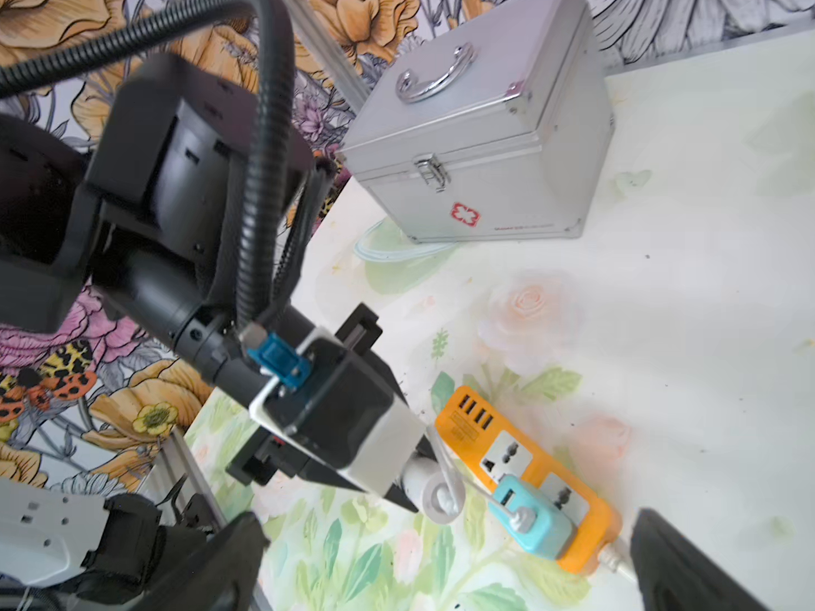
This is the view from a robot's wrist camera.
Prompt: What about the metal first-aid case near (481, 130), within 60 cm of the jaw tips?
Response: yep

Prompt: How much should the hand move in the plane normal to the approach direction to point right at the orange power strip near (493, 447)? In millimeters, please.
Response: Shift 36 mm to the right and 130 mm down.

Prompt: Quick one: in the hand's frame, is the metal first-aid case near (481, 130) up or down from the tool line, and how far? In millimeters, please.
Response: Go 76 mm up.

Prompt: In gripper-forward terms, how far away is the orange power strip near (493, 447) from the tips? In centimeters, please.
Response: Roughly 15.6 cm.

